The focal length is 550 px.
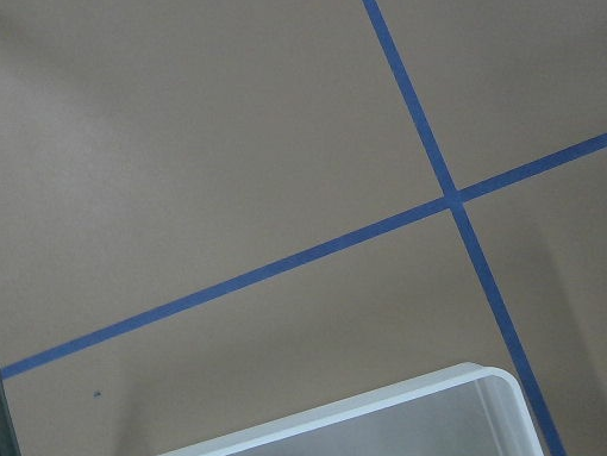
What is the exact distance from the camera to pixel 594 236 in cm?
39.1

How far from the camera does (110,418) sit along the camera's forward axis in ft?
1.474

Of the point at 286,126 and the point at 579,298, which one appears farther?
the point at 286,126

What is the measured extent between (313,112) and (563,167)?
193 mm

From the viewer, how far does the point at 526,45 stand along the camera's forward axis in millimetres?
414

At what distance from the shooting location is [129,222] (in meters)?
0.464

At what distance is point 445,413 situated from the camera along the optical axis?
398 millimetres

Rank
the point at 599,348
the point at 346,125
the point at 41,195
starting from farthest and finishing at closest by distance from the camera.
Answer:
the point at 41,195 > the point at 346,125 > the point at 599,348

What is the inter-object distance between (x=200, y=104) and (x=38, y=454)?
314 millimetres

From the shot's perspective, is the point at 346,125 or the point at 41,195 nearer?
the point at 346,125

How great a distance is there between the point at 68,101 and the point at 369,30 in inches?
10.47

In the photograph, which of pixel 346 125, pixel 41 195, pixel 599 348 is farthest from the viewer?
pixel 41 195

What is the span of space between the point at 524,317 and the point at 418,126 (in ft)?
0.530

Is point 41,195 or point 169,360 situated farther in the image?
point 41,195

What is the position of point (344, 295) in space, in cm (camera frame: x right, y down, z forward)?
(3.1, 5.2, 42.2)

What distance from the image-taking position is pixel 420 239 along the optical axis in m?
0.415

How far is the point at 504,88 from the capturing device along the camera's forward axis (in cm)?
41.4

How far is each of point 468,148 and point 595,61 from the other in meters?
0.113

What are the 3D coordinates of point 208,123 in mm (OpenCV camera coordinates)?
(-78, -86, 459)

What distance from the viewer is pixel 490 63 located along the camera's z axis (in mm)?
418

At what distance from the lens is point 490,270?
1.321 ft

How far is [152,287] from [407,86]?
25.9cm

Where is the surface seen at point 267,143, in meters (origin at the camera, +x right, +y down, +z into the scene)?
(-0.029, -0.068, 0.447)
